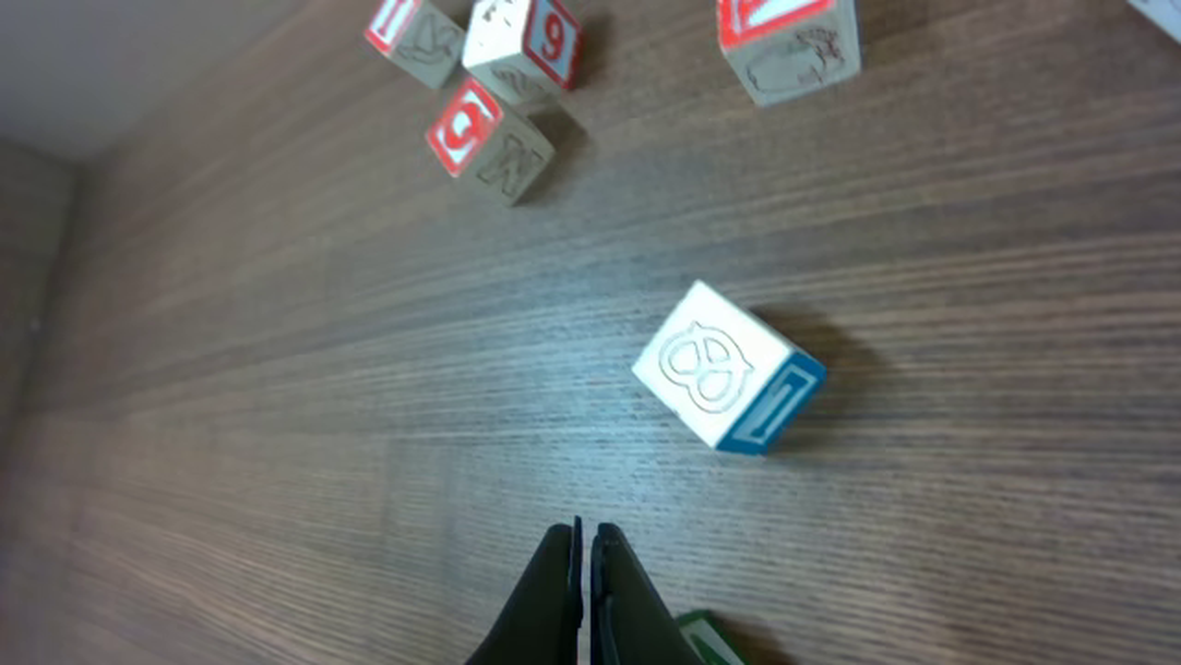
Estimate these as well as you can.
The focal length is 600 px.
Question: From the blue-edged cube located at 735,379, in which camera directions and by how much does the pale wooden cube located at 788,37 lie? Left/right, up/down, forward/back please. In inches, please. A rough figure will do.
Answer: 1 inch to the right, 3 inches up, 1 inch forward

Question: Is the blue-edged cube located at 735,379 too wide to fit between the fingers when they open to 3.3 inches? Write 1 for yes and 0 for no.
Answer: 0

